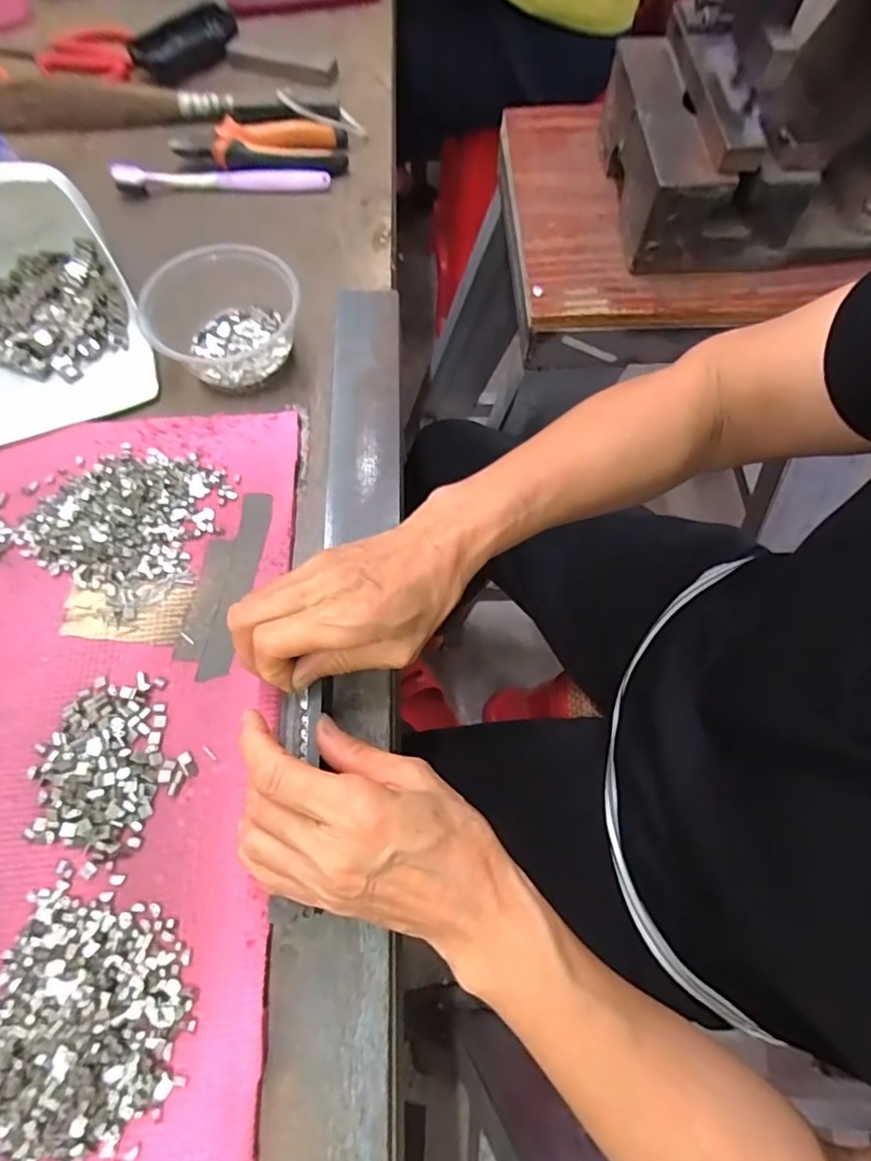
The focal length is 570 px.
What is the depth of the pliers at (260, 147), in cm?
50.9
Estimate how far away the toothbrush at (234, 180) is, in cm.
50.6
